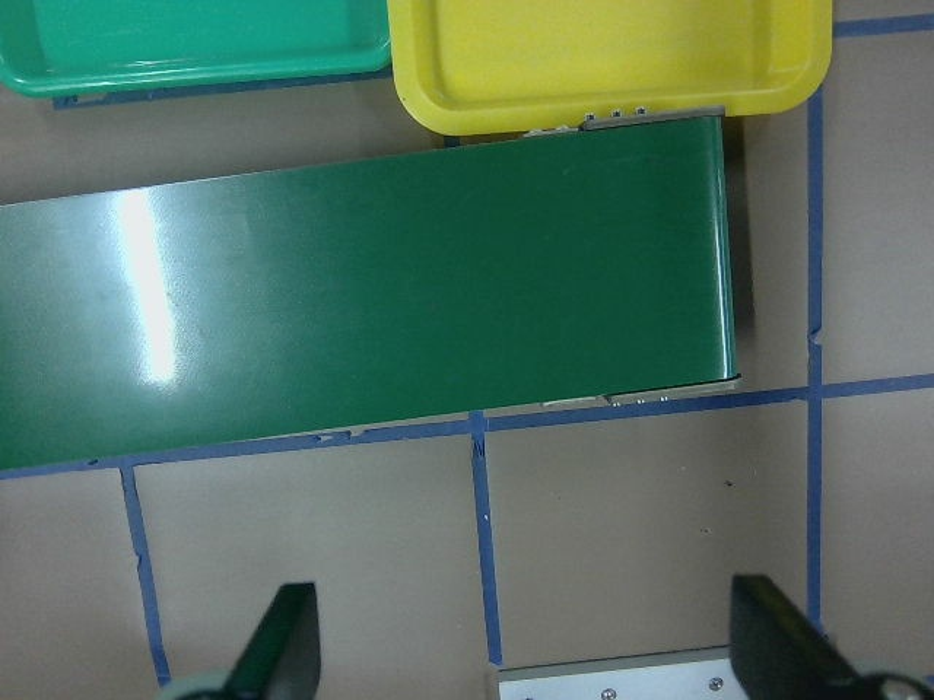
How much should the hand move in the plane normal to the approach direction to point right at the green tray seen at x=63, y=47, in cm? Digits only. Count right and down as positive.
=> -26.7, -21.7
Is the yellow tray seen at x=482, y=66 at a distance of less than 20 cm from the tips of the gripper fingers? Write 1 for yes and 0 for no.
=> 0
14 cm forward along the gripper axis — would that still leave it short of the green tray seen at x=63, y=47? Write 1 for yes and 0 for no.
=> 1
